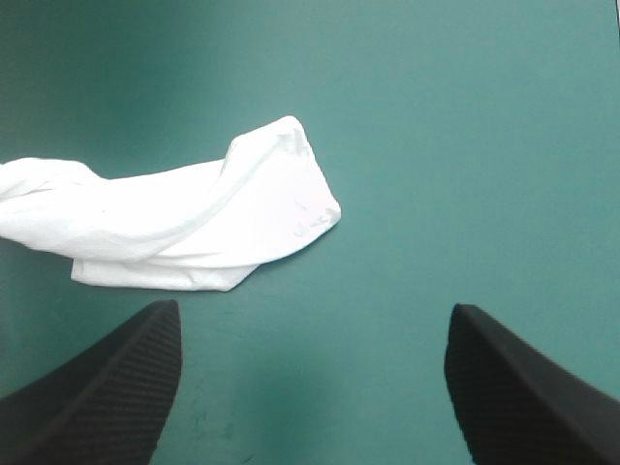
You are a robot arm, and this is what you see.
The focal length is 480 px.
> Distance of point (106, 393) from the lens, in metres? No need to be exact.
Around 0.08 m.
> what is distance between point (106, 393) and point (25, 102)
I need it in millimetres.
Around 412 mm.
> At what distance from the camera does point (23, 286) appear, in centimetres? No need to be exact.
Around 37 cm.
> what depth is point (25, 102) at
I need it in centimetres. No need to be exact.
Around 41 cm.
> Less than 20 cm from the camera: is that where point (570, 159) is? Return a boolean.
False
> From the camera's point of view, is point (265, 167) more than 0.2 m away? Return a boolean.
True
